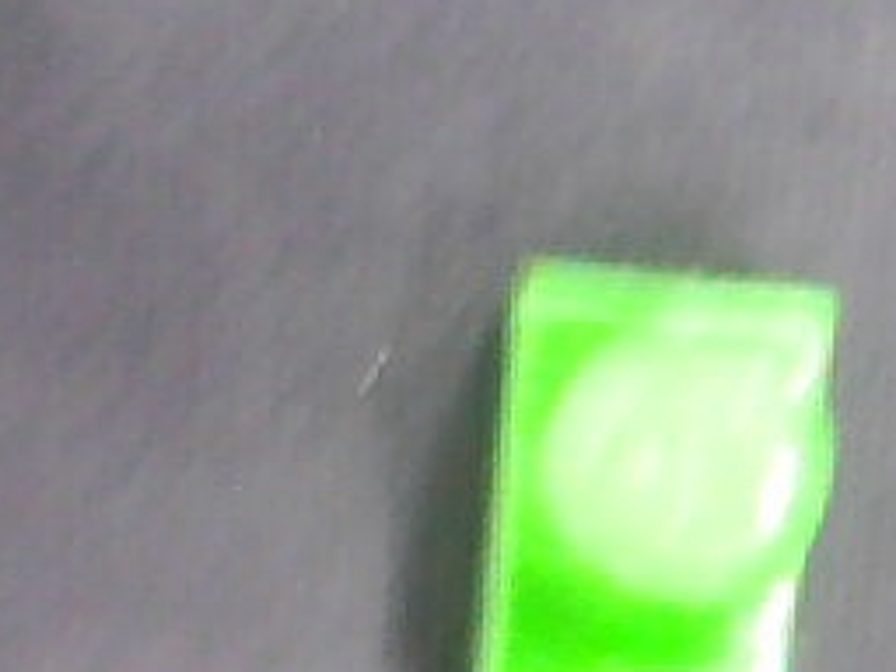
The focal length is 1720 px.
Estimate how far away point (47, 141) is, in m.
0.189
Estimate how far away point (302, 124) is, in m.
0.186
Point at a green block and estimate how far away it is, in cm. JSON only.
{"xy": [666, 421], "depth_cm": 15.9}
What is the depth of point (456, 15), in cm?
18.4
